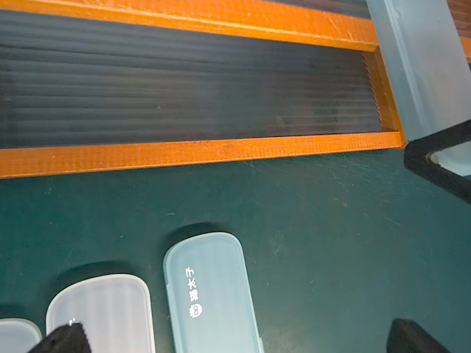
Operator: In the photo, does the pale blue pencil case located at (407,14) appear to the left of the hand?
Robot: No
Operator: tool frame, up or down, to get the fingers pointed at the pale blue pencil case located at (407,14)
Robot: Move the gripper up.
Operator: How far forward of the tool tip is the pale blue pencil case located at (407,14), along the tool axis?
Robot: Estimated 17.6 cm.
